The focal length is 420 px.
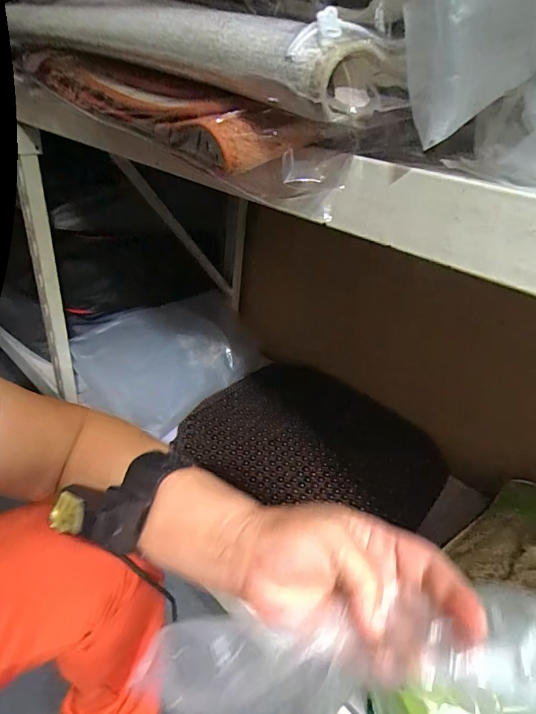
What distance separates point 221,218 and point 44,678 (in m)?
0.939

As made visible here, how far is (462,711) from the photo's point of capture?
15.24 inches

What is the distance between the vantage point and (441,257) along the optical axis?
265 mm

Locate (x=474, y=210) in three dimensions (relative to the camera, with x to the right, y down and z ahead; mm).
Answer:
(120, -85, 246)

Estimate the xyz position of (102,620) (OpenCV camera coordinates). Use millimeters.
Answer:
(-151, 241, 387)

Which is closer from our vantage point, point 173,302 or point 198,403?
point 198,403

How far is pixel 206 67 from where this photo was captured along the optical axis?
0.298 m

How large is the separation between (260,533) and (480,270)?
0.201 meters

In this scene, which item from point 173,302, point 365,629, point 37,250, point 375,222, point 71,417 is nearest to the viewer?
point 365,629

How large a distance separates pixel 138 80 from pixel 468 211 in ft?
1.005

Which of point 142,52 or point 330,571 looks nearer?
point 330,571

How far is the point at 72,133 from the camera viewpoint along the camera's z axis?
1.713ft

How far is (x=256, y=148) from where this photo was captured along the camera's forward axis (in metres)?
0.274

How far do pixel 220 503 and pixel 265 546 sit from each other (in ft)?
0.159

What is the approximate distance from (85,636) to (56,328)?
1.930 ft

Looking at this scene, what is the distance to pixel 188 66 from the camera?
12.43 inches

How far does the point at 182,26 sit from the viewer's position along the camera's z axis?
1.109ft

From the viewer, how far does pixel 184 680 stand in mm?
240

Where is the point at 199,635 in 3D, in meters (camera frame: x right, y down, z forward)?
(-0.039, 0.160, 0.242)

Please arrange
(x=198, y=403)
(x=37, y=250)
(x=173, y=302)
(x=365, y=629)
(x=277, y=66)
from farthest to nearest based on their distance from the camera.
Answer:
(x=173, y=302)
(x=198, y=403)
(x=37, y=250)
(x=277, y=66)
(x=365, y=629)

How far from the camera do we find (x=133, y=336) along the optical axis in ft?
3.001

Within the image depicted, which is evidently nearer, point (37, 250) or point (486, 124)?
point (486, 124)

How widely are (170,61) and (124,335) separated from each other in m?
0.649
